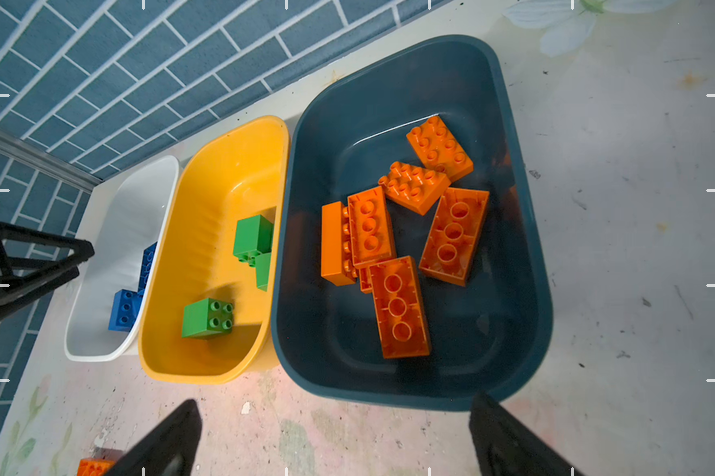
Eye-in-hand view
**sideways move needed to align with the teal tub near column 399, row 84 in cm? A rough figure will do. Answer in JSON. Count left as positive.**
{"left_cm": -6}

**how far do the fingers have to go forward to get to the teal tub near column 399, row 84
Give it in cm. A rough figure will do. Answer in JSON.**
{"estimate_cm": 22}

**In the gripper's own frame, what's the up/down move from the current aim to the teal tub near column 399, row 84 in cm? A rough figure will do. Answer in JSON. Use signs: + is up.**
{"up_cm": 10}

